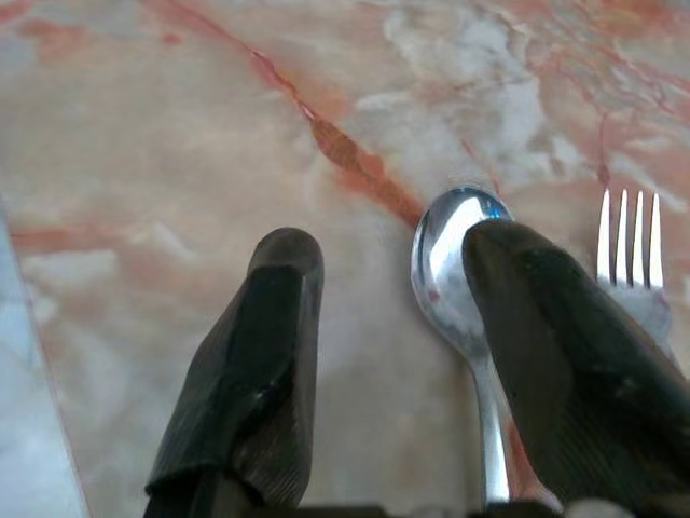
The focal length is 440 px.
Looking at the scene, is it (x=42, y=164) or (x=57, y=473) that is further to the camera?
(x=42, y=164)

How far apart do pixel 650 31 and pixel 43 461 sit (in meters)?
0.355

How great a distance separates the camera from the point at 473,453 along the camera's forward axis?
0.128m

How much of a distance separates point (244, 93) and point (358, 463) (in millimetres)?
181

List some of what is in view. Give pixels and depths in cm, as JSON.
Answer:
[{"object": "silver spoon", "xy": [453, 253], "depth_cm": 14.2}, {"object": "fork", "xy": [640, 304], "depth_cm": 15.1}]

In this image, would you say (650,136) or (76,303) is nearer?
(76,303)

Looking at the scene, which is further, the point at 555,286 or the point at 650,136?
the point at 650,136

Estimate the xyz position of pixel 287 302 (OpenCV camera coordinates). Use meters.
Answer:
(-0.008, 0.008, 0.067)

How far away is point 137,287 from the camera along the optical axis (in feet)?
0.514

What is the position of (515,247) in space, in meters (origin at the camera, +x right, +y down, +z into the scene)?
(0.033, 0.000, 0.081)

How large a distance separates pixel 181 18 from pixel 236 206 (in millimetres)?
156

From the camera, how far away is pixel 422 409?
0.134m

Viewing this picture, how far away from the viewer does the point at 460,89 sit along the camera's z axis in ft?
0.733

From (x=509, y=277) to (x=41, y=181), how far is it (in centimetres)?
19.7

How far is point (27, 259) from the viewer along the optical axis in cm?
16.4

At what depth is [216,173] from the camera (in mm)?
190

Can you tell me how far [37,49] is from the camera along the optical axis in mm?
241

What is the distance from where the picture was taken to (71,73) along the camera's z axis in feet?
0.750
